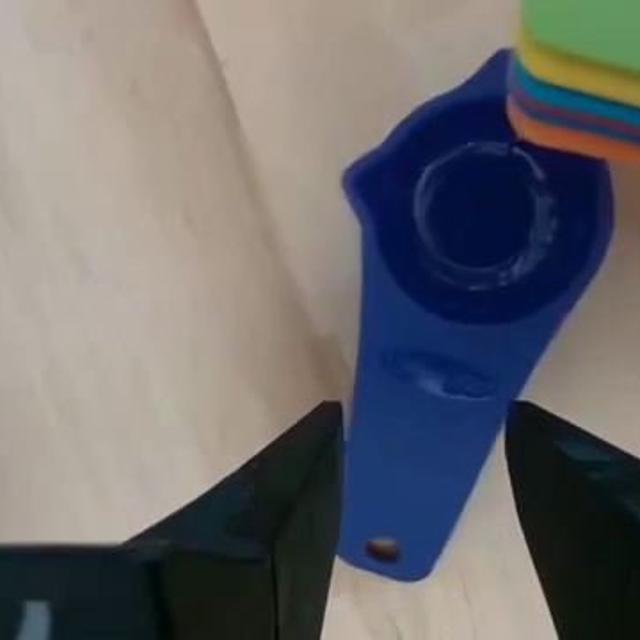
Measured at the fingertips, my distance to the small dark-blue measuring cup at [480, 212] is 48 mm.
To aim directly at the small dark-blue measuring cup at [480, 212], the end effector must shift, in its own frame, up.
